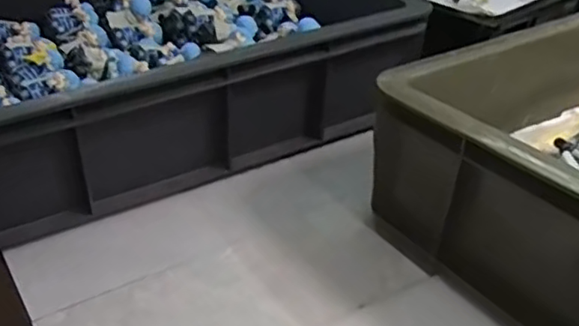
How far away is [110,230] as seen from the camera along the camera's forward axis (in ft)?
1.619

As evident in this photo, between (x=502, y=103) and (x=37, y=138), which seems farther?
(x=502, y=103)

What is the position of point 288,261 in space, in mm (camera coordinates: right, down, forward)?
(-1, 79, 483)

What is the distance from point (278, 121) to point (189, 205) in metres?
0.119

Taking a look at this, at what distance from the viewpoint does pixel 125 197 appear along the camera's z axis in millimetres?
518

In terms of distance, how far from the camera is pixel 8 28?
696 mm

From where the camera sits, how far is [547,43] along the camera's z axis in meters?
0.536

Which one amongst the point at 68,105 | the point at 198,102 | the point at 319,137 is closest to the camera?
the point at 68,105

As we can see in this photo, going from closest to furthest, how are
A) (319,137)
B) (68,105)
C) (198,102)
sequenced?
1. (68,105)
2. (198,102)
3. (319,137)

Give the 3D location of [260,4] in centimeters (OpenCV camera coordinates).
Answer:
(-3.8, -19.1, 75.0)

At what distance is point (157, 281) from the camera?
17.74 inches

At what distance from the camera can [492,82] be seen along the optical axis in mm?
519

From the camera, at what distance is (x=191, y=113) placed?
0.509m

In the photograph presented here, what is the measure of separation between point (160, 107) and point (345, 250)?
18.9 centimetres

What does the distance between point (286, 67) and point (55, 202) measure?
0.765ft

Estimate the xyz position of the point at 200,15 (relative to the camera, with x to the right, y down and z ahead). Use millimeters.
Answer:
(-104, -169, 702)

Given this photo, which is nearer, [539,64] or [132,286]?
[132,286]

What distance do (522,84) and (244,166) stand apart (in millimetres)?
247

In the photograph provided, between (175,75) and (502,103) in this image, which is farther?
(502,103)

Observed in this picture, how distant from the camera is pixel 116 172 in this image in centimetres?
50.1

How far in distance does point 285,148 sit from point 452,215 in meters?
0.193

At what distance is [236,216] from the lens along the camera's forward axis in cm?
52.2

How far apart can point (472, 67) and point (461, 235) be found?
13.2 centimetres
